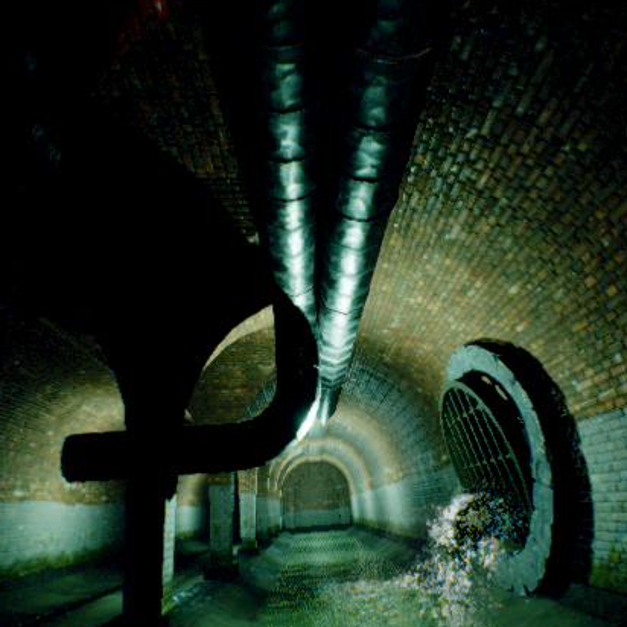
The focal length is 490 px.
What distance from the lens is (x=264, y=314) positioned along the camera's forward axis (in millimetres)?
7518

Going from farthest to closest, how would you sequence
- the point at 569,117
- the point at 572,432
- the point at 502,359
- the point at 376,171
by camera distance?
the point at 502,359
the point at 572,432
the point at 569,117
the point at 376,171

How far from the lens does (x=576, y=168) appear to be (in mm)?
3982

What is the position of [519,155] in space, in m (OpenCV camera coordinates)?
(1.79, -1.36, 4.27)

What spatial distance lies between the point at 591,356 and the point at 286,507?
31.5 m

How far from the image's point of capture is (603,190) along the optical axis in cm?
391

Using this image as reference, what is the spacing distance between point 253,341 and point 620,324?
21.6ft

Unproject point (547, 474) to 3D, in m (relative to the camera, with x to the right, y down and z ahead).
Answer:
(2.58, 1.77, 5.20)

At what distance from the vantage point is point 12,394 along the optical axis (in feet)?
32.9

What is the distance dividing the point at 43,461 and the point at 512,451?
11.4m

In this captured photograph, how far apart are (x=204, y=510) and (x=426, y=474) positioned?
23.5 meters

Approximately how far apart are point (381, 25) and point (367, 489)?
22.7 metres

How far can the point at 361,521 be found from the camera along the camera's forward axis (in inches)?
1036

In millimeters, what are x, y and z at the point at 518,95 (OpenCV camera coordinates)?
(1583, -1679, 3827)

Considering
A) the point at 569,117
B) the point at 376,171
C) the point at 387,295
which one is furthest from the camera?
the point at 387,295

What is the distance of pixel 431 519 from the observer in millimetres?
11326

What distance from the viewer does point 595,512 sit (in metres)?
4.80

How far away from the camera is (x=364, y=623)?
7.04 meters

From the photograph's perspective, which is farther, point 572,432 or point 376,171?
point 572,432

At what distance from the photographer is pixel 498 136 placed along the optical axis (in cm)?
422

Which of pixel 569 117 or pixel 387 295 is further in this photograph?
pixel 387 295

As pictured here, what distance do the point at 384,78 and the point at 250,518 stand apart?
14324 mm

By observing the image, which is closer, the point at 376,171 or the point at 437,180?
the point at 376,171
